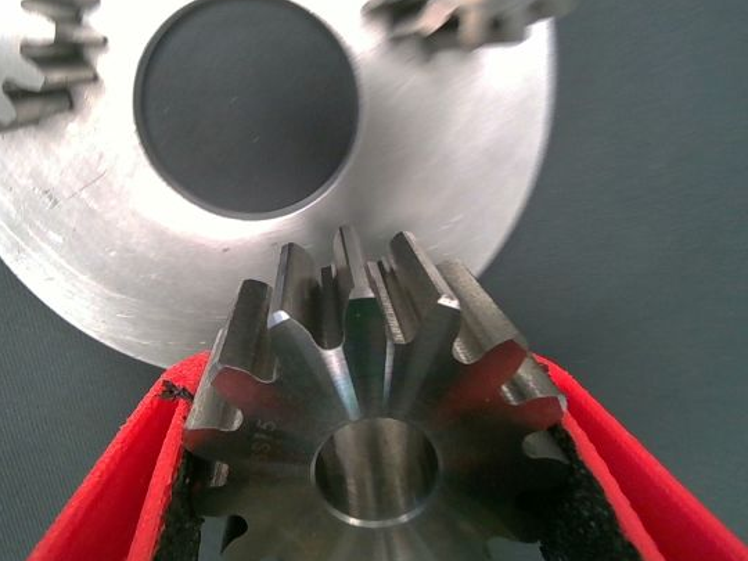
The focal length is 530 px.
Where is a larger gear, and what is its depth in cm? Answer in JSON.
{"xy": [374, 412], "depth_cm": 6.7}
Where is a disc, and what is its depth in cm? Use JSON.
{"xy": [103, 223], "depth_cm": 12.6}
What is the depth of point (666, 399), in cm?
15.9
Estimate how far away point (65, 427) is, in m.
0.149
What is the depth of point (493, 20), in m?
0.092
